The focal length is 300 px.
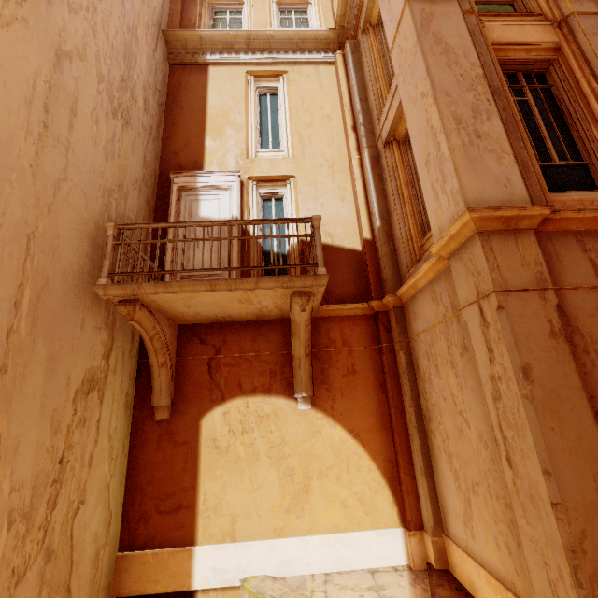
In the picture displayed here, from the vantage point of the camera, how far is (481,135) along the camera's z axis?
3781 mm

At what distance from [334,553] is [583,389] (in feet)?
15.4

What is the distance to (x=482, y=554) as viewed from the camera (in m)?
3.93

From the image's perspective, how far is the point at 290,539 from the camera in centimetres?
518

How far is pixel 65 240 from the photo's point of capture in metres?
4.50

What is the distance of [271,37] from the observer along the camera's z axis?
345 inches

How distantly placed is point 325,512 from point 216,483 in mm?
2040

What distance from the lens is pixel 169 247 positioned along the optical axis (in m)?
6.71

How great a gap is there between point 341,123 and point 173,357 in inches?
295

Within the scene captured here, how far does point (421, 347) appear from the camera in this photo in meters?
5.39

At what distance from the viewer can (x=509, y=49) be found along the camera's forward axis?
4969 millimetres

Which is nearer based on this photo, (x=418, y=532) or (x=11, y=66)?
(x=11, y=66)

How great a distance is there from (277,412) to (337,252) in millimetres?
3778

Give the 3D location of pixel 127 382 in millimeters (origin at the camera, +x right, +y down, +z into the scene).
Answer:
(-3273, 1596, 5707)

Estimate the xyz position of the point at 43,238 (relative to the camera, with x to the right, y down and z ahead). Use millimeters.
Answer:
(-3512, -828, 4109)

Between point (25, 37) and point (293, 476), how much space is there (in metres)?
7.88

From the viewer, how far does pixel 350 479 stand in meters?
5.54

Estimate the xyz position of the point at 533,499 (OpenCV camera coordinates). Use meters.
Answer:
(2.19, 1.87, 2.79)

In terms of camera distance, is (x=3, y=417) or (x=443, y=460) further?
(x=443, y=460)

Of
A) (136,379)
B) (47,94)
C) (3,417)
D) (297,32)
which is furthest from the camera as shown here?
(297,32)

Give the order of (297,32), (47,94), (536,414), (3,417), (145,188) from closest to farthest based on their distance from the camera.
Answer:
(536,414) → (3,417) → (47,94) → (145,188) → (297,32)

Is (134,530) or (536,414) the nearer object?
(536,414)

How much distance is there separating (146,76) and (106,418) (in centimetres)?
790
